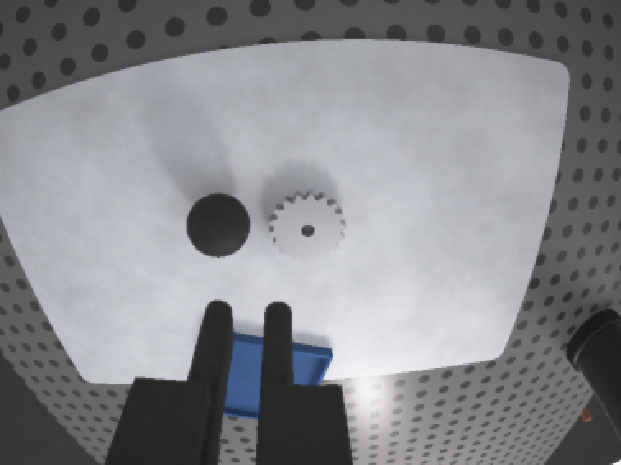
Is the pointing axis of your fingers within 20 millimetres of the ball at (217,225)? Return a boolean.

False

How far from the tips of my gripper is the gear at (301,216)? Reply in plain English.

From the end effector fingertips to the gear at (301,216) it is 138 millimetres.

Where's the surface at (542,359) relative to the claw, left or right? Reply in plain English.

Compared with the jaws, the surface at (542,359) is off to the right.

